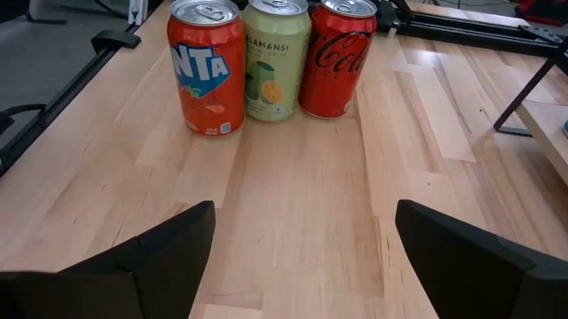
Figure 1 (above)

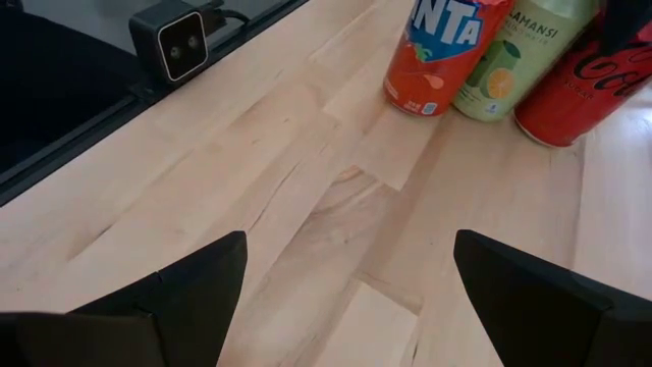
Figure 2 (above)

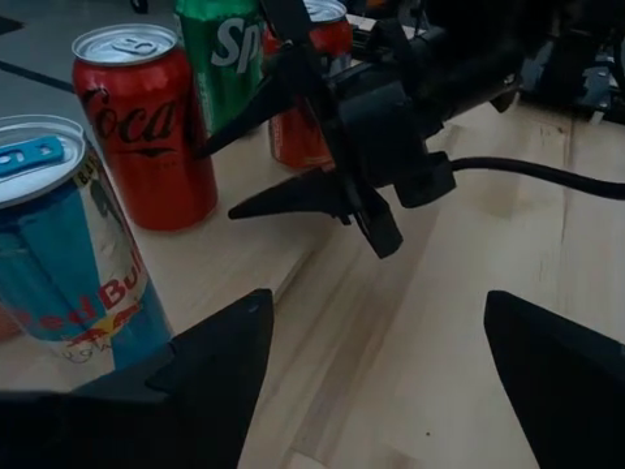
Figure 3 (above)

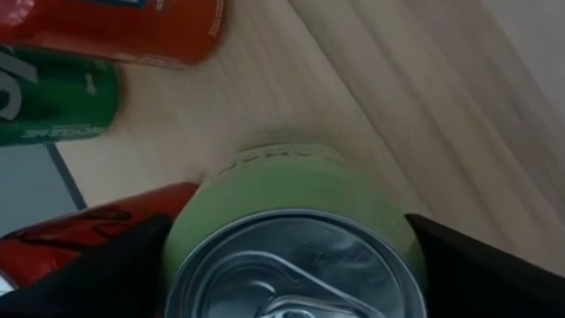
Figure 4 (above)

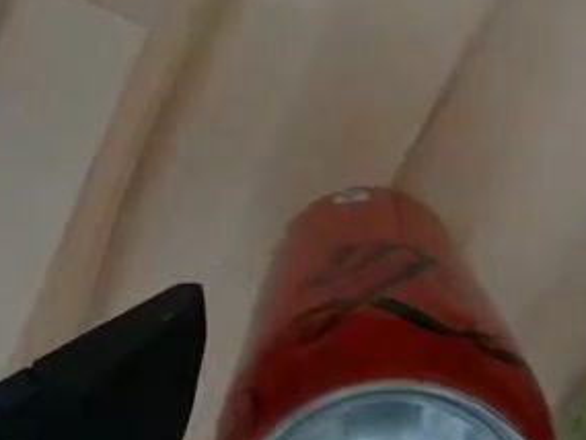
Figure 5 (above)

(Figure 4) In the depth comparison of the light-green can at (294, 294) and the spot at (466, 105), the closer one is the light-green can at (294, 294).
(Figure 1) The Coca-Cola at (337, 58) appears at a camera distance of 11.2 inches.
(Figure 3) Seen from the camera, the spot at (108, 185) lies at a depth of 6.4 inches.
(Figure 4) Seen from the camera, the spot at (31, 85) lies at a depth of 6.9 inches.
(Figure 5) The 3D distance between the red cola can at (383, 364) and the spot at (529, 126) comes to 5.5 inches.
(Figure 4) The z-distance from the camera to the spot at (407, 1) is 8.5 inches.
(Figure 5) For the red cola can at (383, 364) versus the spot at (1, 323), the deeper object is the spot at (1, 323).
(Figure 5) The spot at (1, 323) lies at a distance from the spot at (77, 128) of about 3.0 inches.
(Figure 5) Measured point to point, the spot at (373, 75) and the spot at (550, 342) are 4.5 inches apart.
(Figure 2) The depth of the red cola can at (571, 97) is 10.7 inches.
